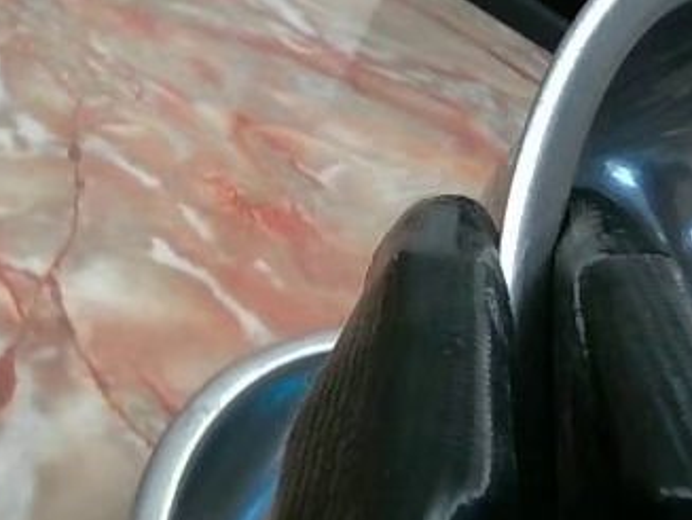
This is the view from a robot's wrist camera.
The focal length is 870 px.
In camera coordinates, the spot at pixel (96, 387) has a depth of 27.1 cm.
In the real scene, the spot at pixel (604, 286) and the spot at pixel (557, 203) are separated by 1.7 cm, point to point.
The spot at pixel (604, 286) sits 7.1 cm from the camera.
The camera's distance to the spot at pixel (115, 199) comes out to 34.8 cm.
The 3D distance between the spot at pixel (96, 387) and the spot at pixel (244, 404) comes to 6.2 cm.
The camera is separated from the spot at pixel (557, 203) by 8.5 cm.
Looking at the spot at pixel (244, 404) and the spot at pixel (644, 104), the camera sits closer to the spot at pixel (644, 104).
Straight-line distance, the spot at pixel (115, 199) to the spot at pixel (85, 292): 5.9 cm.
